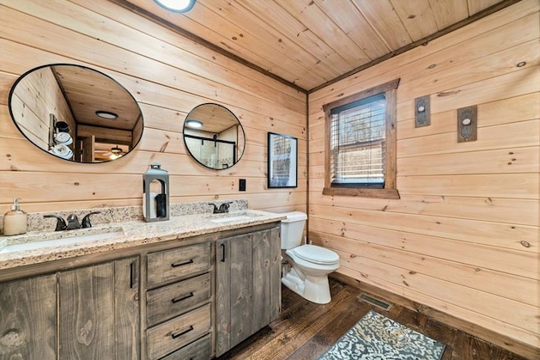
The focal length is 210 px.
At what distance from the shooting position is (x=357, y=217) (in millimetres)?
2300

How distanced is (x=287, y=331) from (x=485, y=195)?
1835mm

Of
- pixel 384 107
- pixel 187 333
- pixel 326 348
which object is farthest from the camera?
pixel 384 107

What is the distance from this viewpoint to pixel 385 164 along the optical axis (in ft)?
6.94

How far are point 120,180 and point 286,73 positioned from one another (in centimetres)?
199

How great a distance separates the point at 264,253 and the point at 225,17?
1840mm

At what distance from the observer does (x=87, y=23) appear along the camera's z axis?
1367 mm

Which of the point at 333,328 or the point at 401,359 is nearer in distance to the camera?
the point at 401,359

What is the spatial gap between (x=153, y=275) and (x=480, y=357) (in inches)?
86.0

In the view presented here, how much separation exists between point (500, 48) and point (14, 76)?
3141 mm

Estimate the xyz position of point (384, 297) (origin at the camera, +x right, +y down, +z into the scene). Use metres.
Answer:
(1.14, 1.18, 2.09)

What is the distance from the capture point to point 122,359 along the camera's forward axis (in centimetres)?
102

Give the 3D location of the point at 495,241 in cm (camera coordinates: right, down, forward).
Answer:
(165, 45, 152)

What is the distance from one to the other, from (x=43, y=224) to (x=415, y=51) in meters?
3.11

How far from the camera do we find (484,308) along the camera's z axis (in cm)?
156

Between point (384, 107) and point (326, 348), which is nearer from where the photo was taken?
point (326, 348)

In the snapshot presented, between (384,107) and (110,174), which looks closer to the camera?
(110,174)

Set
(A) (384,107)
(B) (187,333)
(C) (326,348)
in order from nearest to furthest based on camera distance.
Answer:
1. (B) (187,333)
2. (C) (326,348)
3. (A) (384,107)

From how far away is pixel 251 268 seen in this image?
1.51 meters

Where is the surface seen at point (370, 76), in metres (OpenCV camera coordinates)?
(1.07, -1.10, 2.23)

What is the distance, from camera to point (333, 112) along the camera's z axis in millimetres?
2572

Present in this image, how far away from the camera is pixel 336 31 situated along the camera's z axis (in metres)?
1.78

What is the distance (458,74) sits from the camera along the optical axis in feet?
5.58
